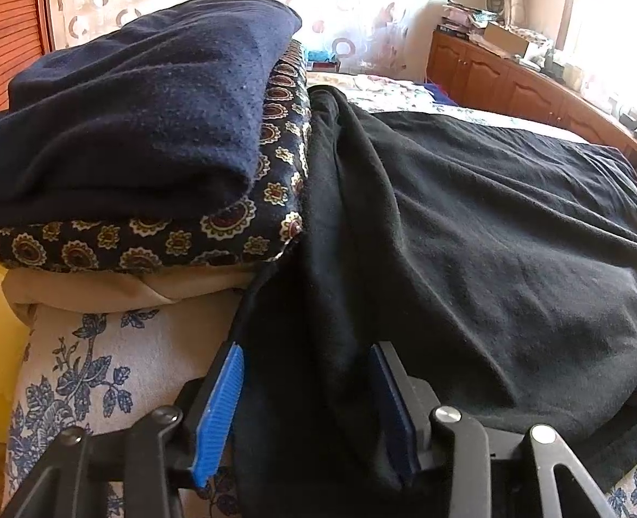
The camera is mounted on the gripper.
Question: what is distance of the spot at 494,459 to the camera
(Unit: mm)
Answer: 62 mm

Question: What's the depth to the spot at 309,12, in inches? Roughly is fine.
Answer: 61 in

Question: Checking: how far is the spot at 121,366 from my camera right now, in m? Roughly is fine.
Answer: 0.12 m

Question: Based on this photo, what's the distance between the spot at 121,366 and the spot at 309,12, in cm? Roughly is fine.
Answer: 205 cm

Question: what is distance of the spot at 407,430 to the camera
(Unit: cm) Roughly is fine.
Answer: 7 cm

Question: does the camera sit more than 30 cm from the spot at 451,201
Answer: no

